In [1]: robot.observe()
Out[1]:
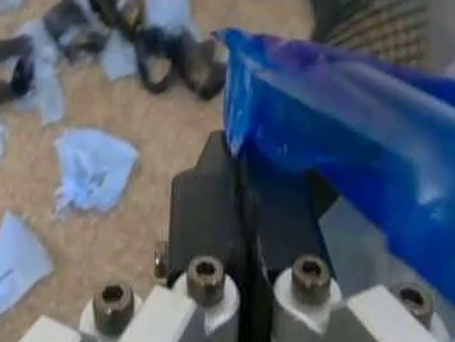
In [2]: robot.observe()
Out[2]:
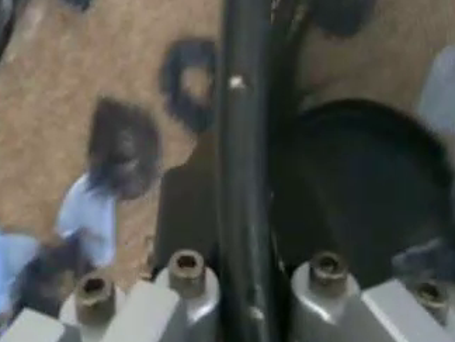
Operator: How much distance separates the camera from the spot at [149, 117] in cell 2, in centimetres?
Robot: 35
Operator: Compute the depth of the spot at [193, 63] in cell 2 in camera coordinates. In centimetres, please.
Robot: 35
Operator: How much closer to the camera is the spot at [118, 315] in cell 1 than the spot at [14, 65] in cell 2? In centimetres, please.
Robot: 26
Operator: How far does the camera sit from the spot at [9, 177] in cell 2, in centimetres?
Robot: 34
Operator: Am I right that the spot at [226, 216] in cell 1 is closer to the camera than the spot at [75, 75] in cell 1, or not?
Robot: yes
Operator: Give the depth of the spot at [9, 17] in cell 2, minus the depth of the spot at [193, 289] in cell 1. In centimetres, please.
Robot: 24
